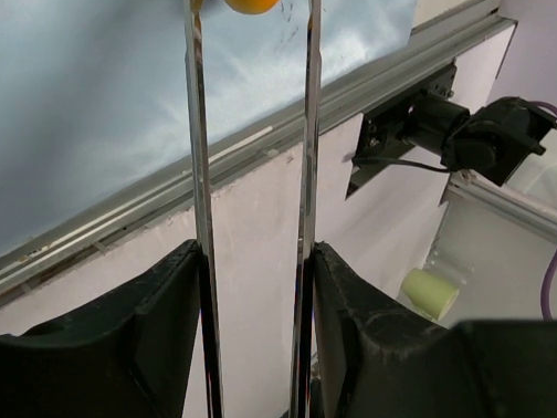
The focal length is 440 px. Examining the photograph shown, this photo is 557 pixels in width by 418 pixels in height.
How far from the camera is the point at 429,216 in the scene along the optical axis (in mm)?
874

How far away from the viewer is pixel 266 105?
0.325m

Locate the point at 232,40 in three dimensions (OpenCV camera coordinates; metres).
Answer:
(-0.030, -0.109, 0.278)

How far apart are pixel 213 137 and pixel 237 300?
215 millimetres

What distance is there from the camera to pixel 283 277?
0.518 meters

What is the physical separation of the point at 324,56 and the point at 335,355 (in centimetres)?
29.2

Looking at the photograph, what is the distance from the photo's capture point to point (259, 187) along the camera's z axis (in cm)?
38.0

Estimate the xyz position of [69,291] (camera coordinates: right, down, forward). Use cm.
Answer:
(-13.8, 5.4, 28.2)

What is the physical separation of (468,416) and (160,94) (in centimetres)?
25.0

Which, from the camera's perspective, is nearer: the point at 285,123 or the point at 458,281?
the point at 285,123

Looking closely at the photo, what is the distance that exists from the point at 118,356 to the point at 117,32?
0.195 metres

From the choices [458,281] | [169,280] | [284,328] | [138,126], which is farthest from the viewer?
[458,281]

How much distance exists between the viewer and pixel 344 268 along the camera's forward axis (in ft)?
0.383

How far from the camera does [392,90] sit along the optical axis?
0.474m

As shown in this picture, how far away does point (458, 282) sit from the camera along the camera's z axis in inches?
40.48

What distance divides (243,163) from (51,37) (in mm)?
184

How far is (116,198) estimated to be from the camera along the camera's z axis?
0.271 metres

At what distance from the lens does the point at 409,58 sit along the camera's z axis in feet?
1.581

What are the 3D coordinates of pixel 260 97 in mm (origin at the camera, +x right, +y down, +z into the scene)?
(-13, -82, 318)

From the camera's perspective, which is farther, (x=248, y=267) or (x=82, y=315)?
(x=248, y=267)

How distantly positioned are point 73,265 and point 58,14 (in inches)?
6.03

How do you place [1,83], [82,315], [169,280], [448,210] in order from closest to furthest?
[82,315]
[169,280]
[1,83]
[448,210]

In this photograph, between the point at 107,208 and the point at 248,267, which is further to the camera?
the point at 248,267
